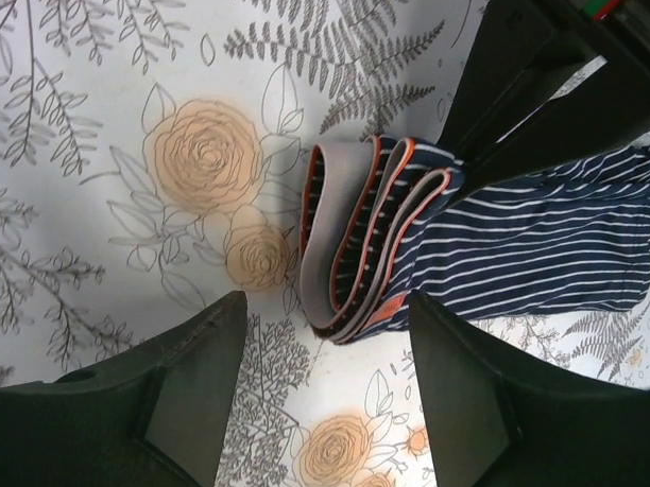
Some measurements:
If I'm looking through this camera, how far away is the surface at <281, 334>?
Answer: Somewhere near 17.4 cm.
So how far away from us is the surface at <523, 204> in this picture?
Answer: Close to 21.2 cm.
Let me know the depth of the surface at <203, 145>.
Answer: About 14.6 cm.
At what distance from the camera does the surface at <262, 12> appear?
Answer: It's about 14.7 cm away.
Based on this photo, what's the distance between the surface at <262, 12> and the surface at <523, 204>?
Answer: It's about 15.2 cm.
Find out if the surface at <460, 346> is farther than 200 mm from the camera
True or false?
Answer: false
